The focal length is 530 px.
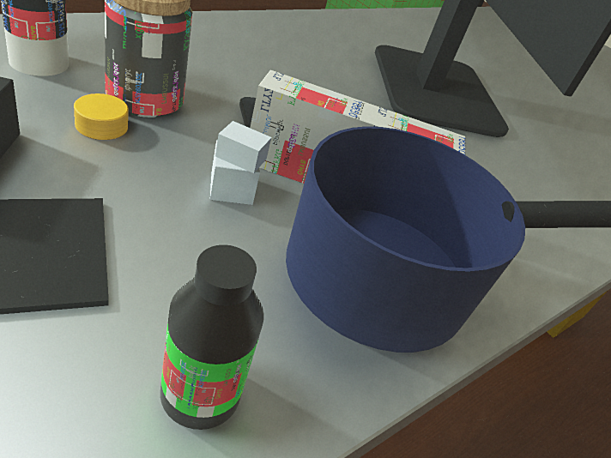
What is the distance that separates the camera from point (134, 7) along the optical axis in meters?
0.477

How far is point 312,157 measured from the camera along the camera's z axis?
39.9 centimetres

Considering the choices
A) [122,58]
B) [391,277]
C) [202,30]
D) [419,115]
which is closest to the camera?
[391,277]

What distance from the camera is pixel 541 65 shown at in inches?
20.57

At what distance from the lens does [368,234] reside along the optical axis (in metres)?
0.493

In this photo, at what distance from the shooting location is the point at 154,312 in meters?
0.377

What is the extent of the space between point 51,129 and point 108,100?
0.059 meters

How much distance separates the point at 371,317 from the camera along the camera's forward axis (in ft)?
1.247

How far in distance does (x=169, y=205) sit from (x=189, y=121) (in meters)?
0.142

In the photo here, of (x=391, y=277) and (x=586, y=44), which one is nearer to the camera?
(x=391, y=277)

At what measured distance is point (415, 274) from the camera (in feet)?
1.130

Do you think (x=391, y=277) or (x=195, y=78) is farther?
(x=195, y=78)

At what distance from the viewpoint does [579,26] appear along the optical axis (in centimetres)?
47.3

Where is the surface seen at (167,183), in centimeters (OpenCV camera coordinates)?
(-12.6, -4.1, 48.4)

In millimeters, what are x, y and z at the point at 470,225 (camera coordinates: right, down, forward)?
(146, -3, 469)

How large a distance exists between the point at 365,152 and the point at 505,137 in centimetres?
34.1

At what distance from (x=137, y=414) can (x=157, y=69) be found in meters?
0.336
